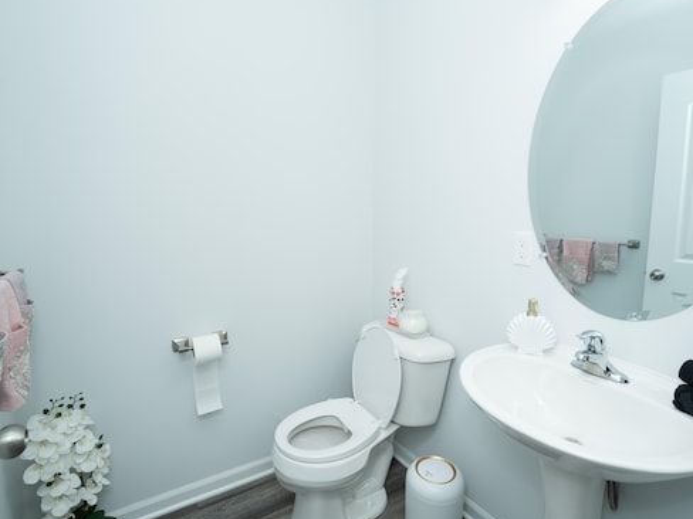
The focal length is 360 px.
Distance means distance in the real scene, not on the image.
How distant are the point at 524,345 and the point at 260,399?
1.22 m

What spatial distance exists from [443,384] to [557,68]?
1.27 m

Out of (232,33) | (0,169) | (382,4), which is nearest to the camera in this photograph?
(0,169)

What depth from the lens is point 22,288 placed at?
113cm

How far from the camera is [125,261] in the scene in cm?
143

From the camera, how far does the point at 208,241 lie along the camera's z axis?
1.55 meters

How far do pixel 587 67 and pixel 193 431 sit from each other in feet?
6.61

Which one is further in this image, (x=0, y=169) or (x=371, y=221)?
(x=371, y=221)

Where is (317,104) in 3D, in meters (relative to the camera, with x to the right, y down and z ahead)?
(-0.13, -0.74, 1.71)

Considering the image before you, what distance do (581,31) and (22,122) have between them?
1792 millimetres

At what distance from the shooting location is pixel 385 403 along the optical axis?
1.58m

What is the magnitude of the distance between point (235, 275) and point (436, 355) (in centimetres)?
93

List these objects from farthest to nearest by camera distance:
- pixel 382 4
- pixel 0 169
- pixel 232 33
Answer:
pixel 382 4 → pixel 232 33 → pixel 0 169

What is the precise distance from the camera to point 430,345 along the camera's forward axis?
156 centimetres

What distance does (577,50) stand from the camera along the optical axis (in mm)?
1057

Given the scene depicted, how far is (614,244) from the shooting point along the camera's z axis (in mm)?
1049

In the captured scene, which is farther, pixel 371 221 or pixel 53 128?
pixel 371 221

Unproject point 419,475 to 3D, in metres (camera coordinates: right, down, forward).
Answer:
(0.28, 0.80, 1.36)

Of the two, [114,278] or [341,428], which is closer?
[114,278]

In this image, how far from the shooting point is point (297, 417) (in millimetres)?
1596

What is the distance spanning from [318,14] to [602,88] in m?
1.25

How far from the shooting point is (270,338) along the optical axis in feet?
5.73

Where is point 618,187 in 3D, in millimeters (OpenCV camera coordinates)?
(814, -216, 1036)
